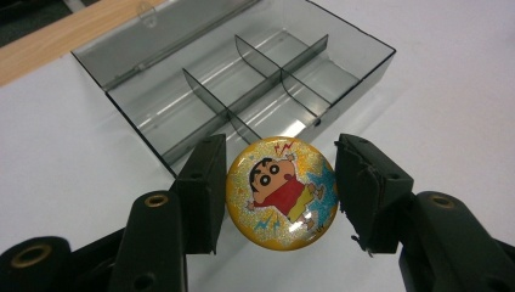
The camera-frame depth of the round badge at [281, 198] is 9 centimeters.
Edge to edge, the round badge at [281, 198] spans 4 centimeters.
